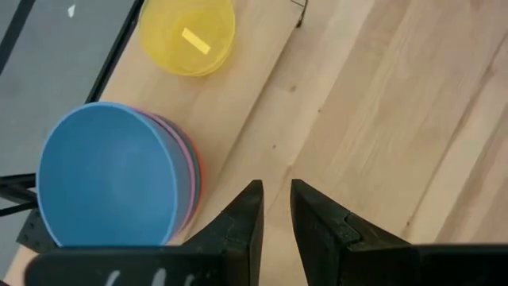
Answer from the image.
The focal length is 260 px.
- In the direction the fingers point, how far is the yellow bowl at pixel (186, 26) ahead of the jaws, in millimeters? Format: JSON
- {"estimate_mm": 281}
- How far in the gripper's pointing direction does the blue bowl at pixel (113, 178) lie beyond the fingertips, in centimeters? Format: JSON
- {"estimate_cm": 15.8}
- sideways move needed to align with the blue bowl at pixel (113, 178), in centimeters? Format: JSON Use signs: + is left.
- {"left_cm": 16.9}
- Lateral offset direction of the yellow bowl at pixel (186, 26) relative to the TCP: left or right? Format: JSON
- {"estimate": "left"}
